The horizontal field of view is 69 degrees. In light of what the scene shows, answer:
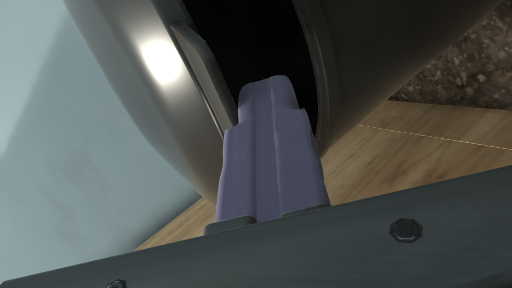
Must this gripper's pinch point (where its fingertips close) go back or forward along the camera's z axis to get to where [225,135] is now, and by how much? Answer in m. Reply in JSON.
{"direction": "back", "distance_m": 0.031}

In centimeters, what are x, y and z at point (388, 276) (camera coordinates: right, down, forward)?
(1.9, 1.9, 5.3)

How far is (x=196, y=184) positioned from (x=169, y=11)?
10.3 cm

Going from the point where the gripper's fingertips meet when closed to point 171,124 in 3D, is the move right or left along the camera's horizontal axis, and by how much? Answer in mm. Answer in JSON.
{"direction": "left", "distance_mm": 43}

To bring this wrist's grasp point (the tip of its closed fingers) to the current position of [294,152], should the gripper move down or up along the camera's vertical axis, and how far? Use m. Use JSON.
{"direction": "down", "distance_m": 0.020}

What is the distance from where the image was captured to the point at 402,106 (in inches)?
24.42

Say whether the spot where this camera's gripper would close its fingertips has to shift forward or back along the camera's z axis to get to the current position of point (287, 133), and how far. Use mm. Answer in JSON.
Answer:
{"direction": "back", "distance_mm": 42}

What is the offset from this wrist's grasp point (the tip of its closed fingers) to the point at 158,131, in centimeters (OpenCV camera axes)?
(-5.4, 1.1, 3.6)

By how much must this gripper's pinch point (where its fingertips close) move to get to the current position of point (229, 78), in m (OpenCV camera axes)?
(-0.033, -0.051, 0.241)

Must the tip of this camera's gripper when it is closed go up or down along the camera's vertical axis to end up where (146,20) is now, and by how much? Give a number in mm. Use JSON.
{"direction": "up", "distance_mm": 29}

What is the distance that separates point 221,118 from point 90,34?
0.287 feet

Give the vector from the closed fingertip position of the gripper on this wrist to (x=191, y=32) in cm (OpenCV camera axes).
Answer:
(-2.8, -2.1, -2.3)

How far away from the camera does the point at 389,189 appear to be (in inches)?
18.38

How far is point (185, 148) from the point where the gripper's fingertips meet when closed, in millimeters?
49

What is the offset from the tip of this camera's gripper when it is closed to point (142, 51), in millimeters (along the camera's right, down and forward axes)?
(-50, -19, -3)

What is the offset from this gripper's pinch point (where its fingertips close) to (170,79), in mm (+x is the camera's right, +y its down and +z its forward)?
(-40, -8, -2)

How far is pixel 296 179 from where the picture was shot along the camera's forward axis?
0.093m

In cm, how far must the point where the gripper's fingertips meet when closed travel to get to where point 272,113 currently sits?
3.1

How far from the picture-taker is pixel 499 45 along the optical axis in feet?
1.503
